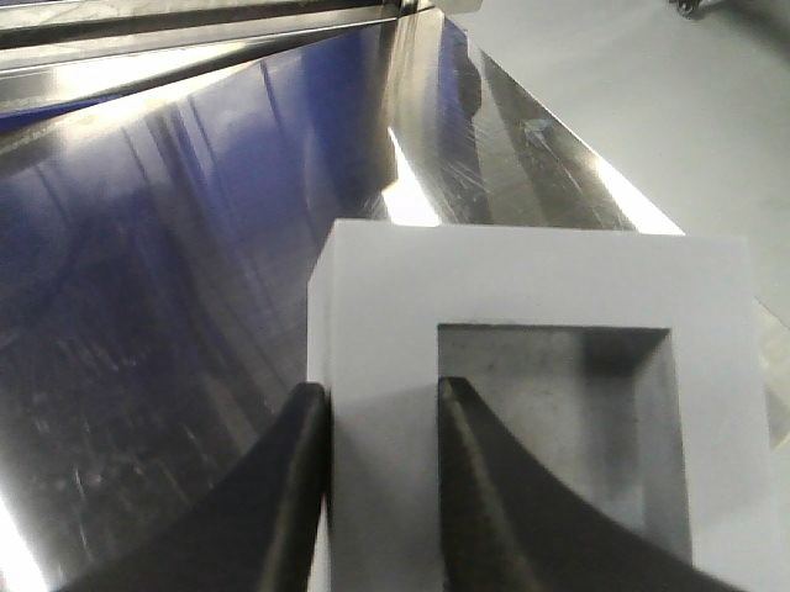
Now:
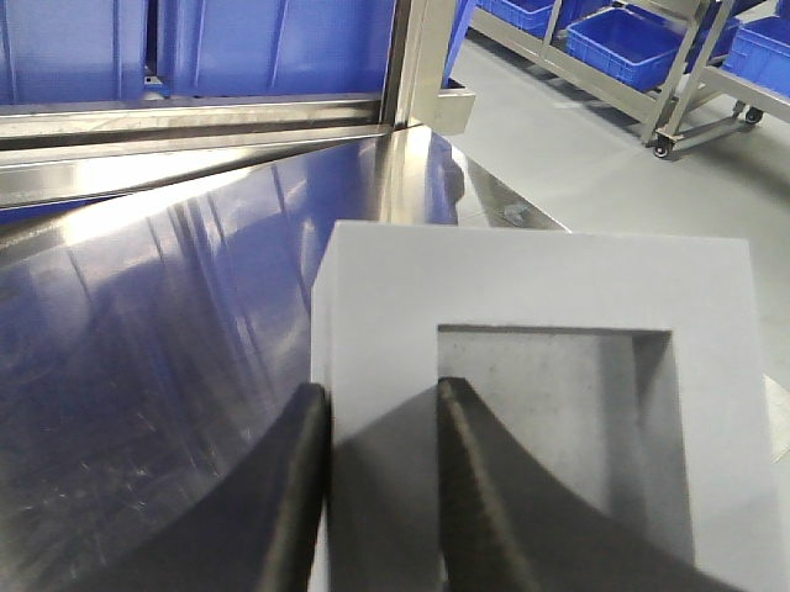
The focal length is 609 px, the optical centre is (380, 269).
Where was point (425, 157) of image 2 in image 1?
[436, 54]
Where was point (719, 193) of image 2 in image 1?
[741, 59]
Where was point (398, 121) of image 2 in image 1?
[405, 2]
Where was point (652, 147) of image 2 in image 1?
[676, 2]
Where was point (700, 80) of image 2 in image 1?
out of view
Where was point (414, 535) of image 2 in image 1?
moved
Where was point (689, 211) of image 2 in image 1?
[707, 80]
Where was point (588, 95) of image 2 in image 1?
out of view
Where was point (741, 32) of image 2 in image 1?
out of view
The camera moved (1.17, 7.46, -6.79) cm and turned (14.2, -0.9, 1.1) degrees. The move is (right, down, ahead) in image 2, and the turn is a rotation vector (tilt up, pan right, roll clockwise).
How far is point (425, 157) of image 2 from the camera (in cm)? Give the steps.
In image 1: (436, 54)
Lens distortion: small
Without the rotation = (436, 54) rotated by (-14.2, 0.9, -1.1) degrees = (440, 212)
Shift in y = 212 − 157 = 55 px
Pixels from centre = 212 − 269 = -57 px
Depth = (focal length × move down − pixels from centre × move ahead) / shift = (609 × 7.46 − (-57) × (-6.79)) / 55 = (4543.14 − 387.03) / 55 = 4156.11 / 55 = 75.6 cm
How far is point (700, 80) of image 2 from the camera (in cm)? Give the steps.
In image 1: out of view, so can't triangulate
Depth by eye ≈ 231.8 cm
